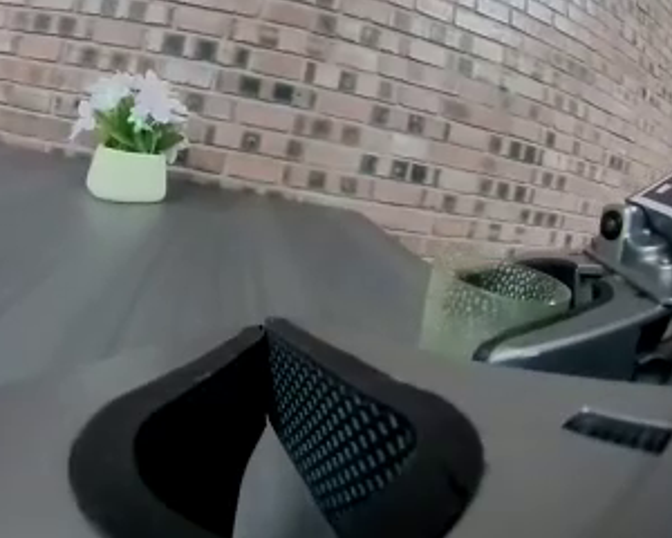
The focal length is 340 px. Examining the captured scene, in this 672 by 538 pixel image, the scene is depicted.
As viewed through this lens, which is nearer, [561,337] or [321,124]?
[561,337]

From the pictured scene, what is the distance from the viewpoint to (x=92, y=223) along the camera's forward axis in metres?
0.34

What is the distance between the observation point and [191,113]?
1.994 ft

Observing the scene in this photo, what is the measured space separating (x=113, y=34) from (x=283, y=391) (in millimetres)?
768

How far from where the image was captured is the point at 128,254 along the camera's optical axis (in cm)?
30.8

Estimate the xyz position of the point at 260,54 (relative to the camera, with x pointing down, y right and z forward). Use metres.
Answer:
(-0.442, -0.149, 0.596)

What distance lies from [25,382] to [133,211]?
32.6cm

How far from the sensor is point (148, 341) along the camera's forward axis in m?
0.22

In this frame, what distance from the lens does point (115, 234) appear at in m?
0.33

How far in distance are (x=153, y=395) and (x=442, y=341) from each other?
0.486 feet

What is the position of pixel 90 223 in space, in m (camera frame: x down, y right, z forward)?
(-0.037, -0.286, 0.337)

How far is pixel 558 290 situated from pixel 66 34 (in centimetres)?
88.5

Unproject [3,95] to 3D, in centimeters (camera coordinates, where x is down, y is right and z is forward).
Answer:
(-32.5, -73.6, 45.7)

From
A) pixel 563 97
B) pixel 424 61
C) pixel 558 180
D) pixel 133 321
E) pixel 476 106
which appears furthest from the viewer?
pixel 558 180

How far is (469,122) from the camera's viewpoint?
807mm

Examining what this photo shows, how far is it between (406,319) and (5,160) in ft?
2.24

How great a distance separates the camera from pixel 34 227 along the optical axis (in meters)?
0.28

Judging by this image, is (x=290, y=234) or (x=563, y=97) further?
(x=563, y=97)

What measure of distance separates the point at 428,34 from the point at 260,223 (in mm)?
614

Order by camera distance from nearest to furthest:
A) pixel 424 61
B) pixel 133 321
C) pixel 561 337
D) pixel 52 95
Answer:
pixel 561 337 < pixel 133 321 < pixel 52 95 < pixel 424 61

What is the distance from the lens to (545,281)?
0.21 meters

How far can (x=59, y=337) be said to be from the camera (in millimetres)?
182

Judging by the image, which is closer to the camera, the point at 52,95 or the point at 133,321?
the point at 133,321
